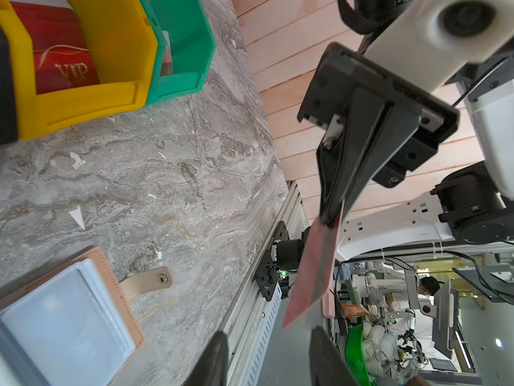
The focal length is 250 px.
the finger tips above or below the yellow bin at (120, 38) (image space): below
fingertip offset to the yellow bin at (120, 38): left 13 cm; up 11 cm; forward 21 cm
